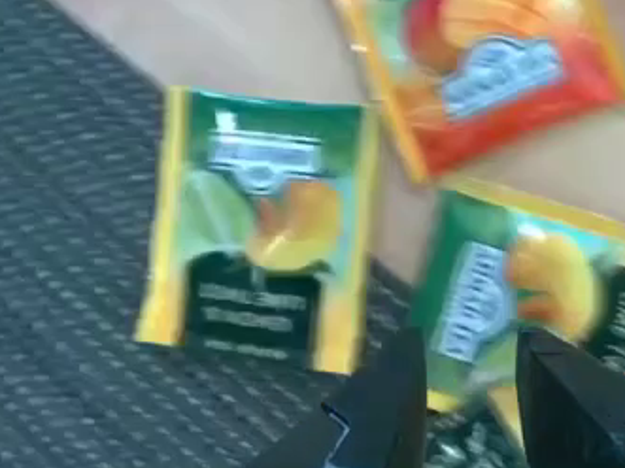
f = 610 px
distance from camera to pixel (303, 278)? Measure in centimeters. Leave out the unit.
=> 17.9
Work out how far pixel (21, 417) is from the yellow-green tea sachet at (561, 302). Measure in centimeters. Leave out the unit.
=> 17.4
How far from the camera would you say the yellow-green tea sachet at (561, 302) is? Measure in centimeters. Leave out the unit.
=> 15.6
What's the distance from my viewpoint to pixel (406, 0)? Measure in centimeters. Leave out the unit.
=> 17.0
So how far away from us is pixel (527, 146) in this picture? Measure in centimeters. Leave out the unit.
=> 16.3
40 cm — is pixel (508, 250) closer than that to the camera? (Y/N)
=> Y.
